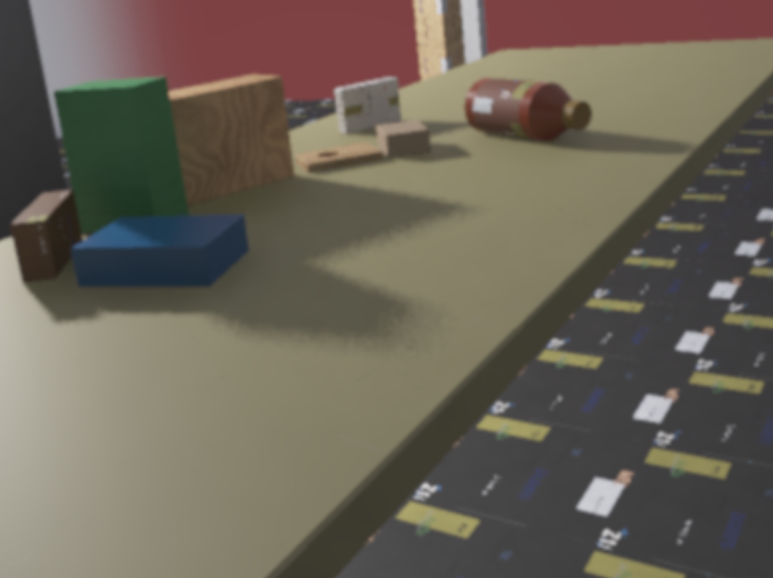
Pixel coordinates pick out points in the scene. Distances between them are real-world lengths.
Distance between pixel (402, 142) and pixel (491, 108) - 0.11 metres
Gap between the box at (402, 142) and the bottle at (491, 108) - 0.05 metres
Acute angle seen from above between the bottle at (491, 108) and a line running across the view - 54 deg
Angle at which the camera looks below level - 21 deg
